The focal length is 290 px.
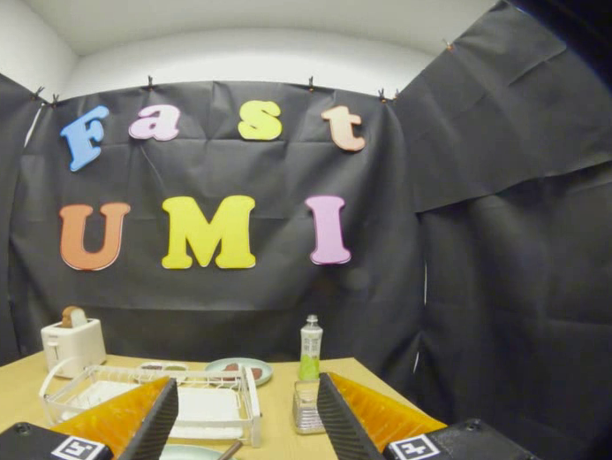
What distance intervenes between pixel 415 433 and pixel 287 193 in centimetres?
108.6

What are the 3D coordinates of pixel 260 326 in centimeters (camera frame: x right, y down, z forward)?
(-15.8, 39.8, 96.3)

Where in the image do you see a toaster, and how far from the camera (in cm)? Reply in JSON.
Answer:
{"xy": [73, 341], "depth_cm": 49.2}

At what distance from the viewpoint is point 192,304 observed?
92.3cm

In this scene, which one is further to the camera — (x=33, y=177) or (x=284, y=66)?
(x=284, y=66)

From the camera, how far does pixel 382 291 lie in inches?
43.35

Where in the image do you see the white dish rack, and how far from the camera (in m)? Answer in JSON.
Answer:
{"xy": [208, 405], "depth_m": 0.476}

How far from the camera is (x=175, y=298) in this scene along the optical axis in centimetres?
91.1

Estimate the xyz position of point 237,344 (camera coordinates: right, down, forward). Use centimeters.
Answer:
(-23.8, 47.0, 92.5)

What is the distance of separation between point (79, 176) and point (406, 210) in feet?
4.63

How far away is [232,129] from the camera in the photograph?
44.42 inches

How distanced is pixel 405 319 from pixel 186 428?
965 millimetres

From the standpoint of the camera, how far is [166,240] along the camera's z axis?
3.133ft

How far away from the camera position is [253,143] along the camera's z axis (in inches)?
44.92

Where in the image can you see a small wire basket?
[306, 408]

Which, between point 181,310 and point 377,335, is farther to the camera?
point 377,335

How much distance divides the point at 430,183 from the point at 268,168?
680 mm

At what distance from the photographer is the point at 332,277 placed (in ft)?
3.53

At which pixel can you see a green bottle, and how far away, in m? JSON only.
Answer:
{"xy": [310, 348], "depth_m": 0.711}

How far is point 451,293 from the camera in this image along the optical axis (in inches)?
37.62

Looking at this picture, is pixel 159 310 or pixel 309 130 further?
pixel 309 130
